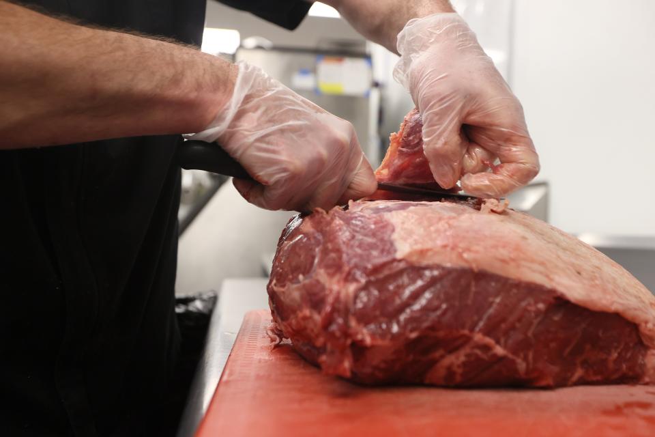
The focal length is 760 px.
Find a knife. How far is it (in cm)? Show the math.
Position in the image: (234, 168)
Opposite edges: (177, 154), (475, 197)
Apparent span = √((475 − 177)² + (197 − 154)²) = 301 px
Real span ≈ 27.4 cm
Distance from the camera = focal length × real span ÷ apparent span = 760 × 27.4 ÷ 301 = 69.2 cm
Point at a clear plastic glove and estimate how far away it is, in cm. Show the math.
Position in the image: (288, 147)
Opposite edges: (227, 104), (361, 196)
Apparent span = √((361 − 227)² + (196 − 104)²) = 163 px
Real span ≈ 15.1 cm
Distance from the camera = focal length × real span ÷ apparent span = 760 × 15.1 ÷ 163 = 70.4 cm
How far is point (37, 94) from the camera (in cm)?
57.4
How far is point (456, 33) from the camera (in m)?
0.81
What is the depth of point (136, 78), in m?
0.61
